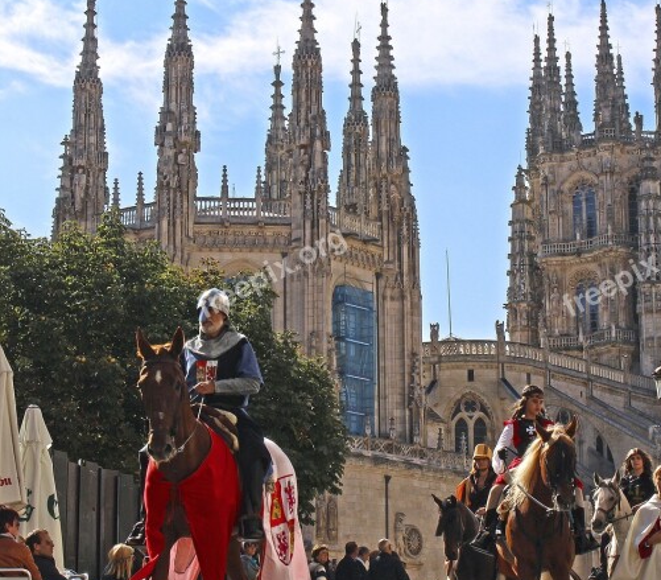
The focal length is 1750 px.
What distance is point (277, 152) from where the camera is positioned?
7588cm

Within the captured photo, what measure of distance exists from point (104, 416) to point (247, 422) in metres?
21.6

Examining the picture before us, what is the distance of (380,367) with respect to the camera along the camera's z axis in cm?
6032

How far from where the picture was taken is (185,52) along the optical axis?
5639 cm

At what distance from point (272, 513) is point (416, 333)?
49.7m

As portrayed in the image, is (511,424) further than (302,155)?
No

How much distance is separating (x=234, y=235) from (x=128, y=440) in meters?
25.1

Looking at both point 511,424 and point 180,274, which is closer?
point 511,424

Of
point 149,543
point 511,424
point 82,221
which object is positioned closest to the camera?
point 149,543

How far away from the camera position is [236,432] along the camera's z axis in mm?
11346

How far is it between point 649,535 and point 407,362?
4754cm

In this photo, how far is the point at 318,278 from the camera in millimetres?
56357

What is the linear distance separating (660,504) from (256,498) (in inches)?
139

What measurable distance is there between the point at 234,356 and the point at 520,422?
152 inches

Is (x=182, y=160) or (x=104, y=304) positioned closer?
(x=104, y=304)

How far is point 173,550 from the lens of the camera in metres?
11.8

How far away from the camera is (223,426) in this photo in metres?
11.2

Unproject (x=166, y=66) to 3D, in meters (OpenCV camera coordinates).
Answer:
(-5.27, -7.19, 56.37)

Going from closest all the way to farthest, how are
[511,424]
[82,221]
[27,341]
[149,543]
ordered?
[149,543] → [511,424] → [27,341] → [82,221]

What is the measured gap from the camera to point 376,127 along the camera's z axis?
6172 cm

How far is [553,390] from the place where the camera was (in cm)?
7455

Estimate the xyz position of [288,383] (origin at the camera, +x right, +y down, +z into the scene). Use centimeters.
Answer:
(-90, 200, 3731)

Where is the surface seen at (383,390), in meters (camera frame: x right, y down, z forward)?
(1.82, 3.45, 60.15)
